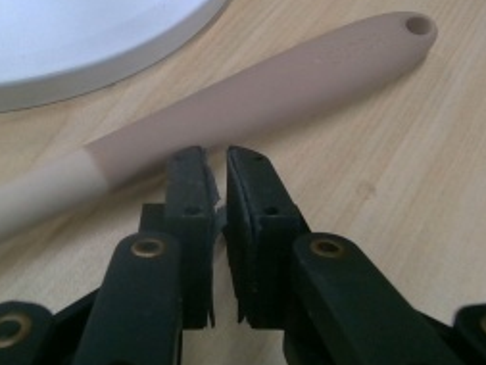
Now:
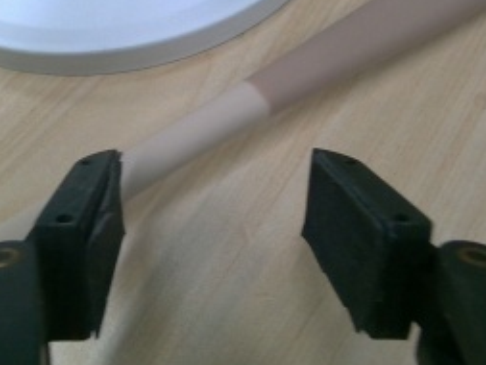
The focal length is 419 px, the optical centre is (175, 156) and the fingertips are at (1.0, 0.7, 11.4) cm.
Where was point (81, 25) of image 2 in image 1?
out of view
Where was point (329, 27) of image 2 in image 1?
[204, 90]
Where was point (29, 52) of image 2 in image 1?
out of view
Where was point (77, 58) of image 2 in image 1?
out of view
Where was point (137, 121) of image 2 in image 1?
out of view
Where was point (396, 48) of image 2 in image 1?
[276, 122]
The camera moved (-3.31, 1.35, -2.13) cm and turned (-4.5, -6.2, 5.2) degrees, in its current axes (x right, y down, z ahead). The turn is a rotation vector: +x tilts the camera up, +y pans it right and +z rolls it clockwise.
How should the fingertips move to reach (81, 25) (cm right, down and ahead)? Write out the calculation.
Match in image 1: out of view, so can't triangulate
Estimated depth: about 14.8 cm
Right of the camera = (x - centre x) * depth / focal length = (81 - 175) * 14.8 / 419 = -3.3 cm
Down from the camera = (y - centre y) * depth / focal length = (25 - 156) * 14.8 / 419 = -4.6 cm
Offset = (right, down, depth) - fingertips = (-3.3, -4.6, 14.8) - (1.0, 0.7, 11.4) = (-4.3, -5.3, 3.4) cm
Would closing now pinch that exact spot? no
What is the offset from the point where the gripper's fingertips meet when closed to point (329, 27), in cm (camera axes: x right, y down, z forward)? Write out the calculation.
Match in image 1: (204, 90)
Lens distortion: small
Without the rotation = (204, 90) rotated by (4.5, 6.2, -5.2) degrees = (243, 50)
Shift in x = 243 - 329 = -86 px
Pixels from centre = 243 - 175 = 68 px
Depth = (focal length * move right - pixels from centre * move ahead) / shift = (419 * (-3.31) - 68 * (-2.13)) / (-86) = (-1386.89 - (-144.84)) / (-86) = -1242.05 / (-86) = 14.4 cm
Right of the camera = (x - centre x) * depth / focal length = (329 - 175) * 14.4 / 419 = 5.3 cm
Down from the camera = (y - centre y) * depth / focal length = (27 - 156) * 14.4 / 419 = -4.4 cm
Offset = (right, down, depth) - fingertips = (5.3, -4.4, 14.4) - (1.0, 0.7, 11.4) = (4.3, -5.1, 3.0) cm
Would closing now pinch that exact spot? no
